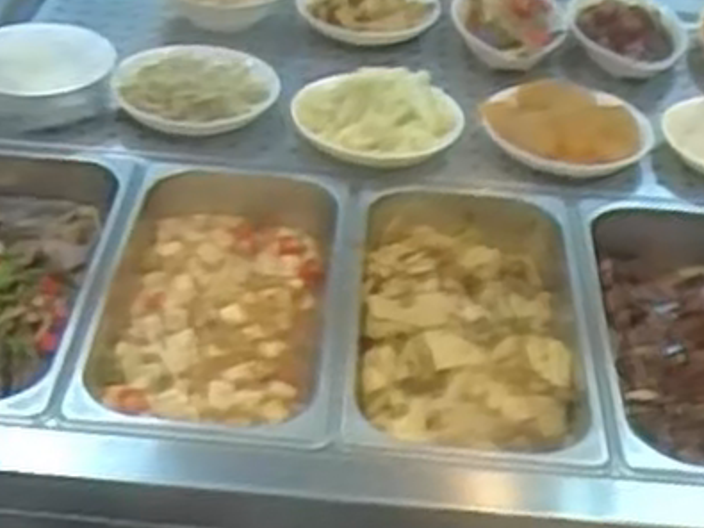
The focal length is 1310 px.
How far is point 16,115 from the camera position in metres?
1.096

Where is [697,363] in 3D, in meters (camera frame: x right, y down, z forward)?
(0.260, 0.074, 0.990)

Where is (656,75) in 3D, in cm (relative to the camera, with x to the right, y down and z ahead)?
(29.7, -18.3, 127.0)

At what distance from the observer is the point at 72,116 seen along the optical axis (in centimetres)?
110.3

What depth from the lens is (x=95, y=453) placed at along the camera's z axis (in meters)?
0.793

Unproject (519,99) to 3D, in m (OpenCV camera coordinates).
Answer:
(0.149, -0.147, 1.159)

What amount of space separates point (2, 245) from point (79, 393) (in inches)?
9.01

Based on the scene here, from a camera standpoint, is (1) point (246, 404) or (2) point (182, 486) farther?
(1) point (246, 404)

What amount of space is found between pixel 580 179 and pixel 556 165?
0.92 inches

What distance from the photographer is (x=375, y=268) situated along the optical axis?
0.988 m

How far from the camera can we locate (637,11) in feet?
4.342

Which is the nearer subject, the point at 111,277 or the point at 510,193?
the point at 111,277

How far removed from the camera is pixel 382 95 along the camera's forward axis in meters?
1.099

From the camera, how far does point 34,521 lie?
792 mm

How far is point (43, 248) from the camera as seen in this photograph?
99.6 centimetres

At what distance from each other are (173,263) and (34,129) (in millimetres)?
189

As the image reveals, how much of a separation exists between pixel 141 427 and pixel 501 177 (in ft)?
1.389

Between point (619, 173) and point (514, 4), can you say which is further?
point (514, 4)

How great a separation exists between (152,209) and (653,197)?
16.50 inches

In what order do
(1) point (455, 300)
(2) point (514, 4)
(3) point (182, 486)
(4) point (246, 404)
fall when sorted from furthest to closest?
(2) point (514, 4) → (1) point (455, 300) → (4) point (246, 404) → (3) point (182, 486)

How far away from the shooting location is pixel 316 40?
50.65 inches

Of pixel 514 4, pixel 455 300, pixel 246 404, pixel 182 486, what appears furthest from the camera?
pixel 514 4

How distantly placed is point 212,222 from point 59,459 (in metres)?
0.322
